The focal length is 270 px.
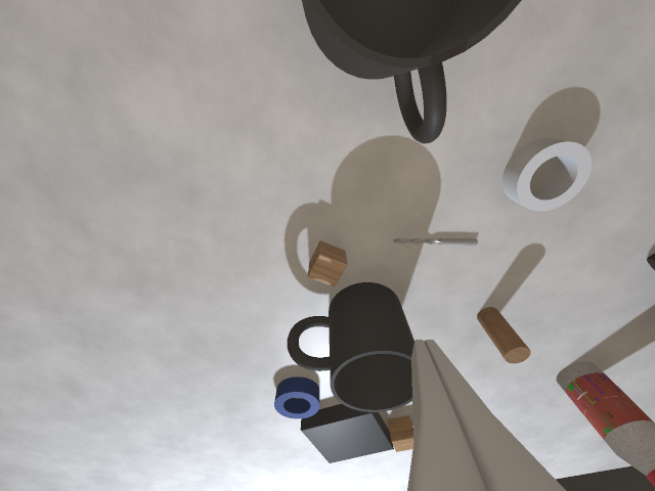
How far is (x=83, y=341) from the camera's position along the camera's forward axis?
294 mm

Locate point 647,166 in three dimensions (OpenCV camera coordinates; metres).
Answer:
(0.246, -0.061, 0.210)

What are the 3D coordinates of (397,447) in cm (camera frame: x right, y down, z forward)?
(9.1, 26.1, 35.3)

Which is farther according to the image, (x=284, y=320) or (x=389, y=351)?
(x=284, y=320)

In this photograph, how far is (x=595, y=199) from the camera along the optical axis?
223mm

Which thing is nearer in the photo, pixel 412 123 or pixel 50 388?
pixel 412 123

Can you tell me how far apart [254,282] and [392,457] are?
0.373 metres

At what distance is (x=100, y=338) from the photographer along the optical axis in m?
0.292

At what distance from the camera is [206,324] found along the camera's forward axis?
0.284 meters

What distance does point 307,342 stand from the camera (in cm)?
29.8

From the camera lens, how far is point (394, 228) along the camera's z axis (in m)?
0.233

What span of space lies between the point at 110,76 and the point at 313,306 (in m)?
0.234

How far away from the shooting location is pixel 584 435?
1.295 ft

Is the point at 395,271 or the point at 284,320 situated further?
the point at 284,320

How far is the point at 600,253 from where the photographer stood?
247 millimetres

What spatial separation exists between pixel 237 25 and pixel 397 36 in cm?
9.8

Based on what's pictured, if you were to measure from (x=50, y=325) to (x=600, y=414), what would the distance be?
572 millimetres
